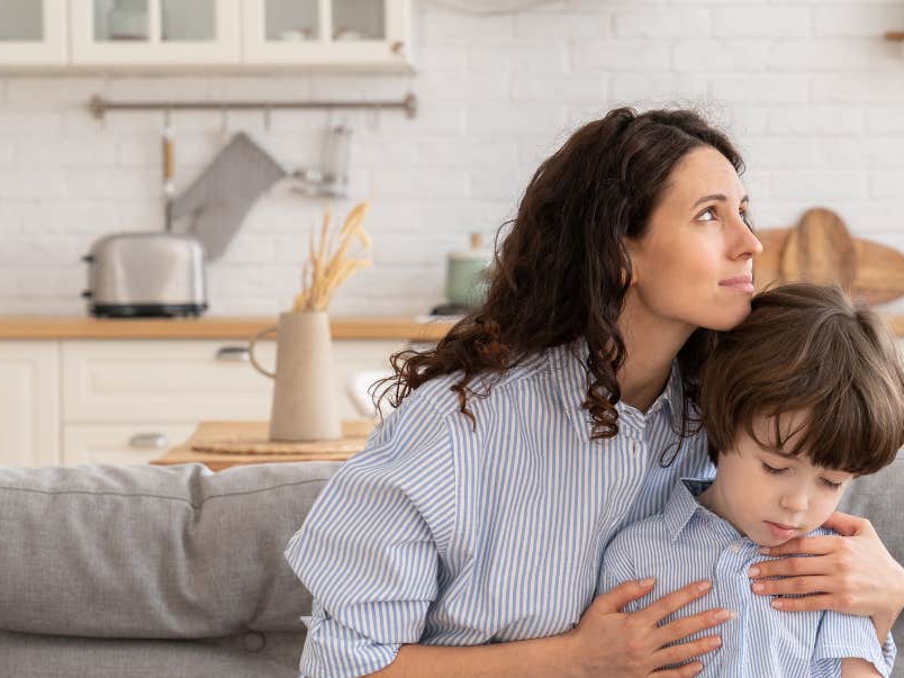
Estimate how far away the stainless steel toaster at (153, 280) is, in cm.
443.4
